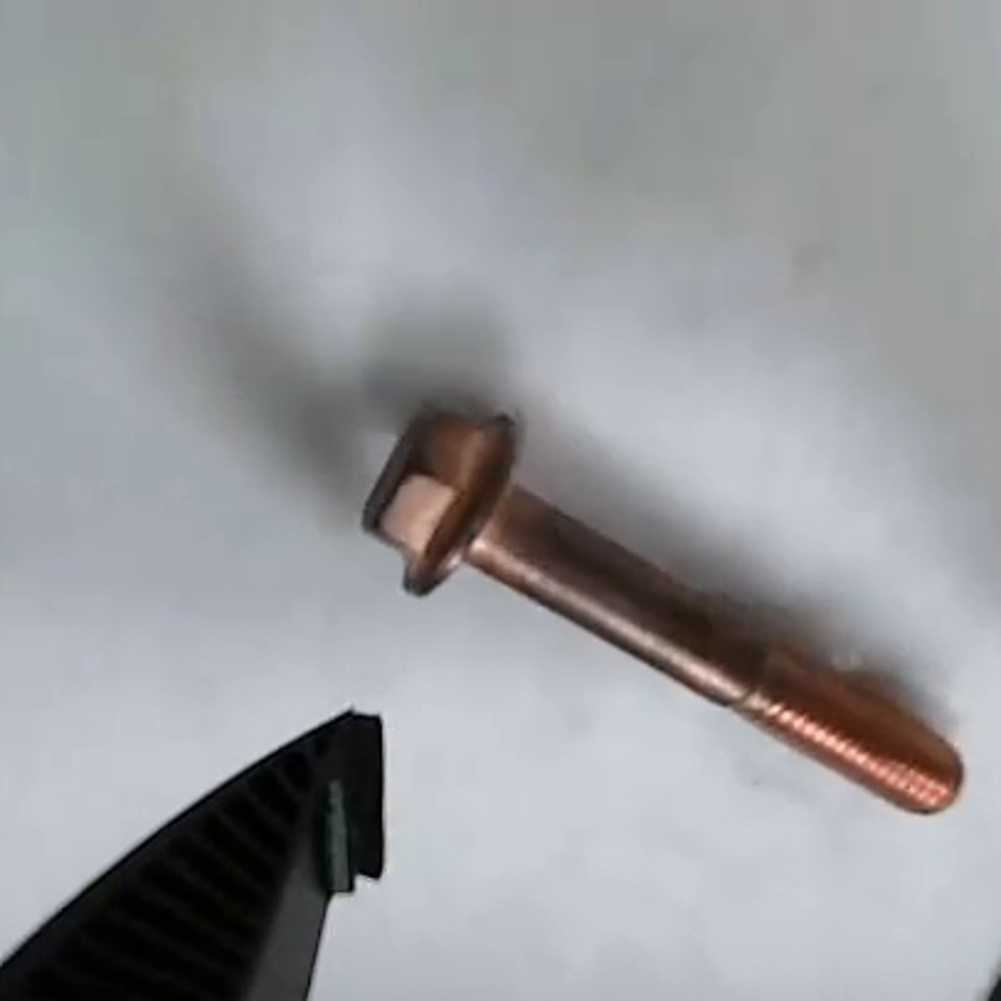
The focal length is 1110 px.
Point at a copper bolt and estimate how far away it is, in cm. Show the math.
Location: (659, 605)
Endpoints: (382, 470), (913, 703)
Size in pixels = sqrt((913 - 382)**2 + (703 - 470)**2) = 580 px
Real size ~ 7.1 cm
Distance = focal length * real size / size in pixels = 1110 * 7.1 / 580 = 13.6 cm
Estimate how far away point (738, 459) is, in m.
0.124
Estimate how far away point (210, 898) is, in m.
0.101
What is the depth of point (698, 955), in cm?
17.2
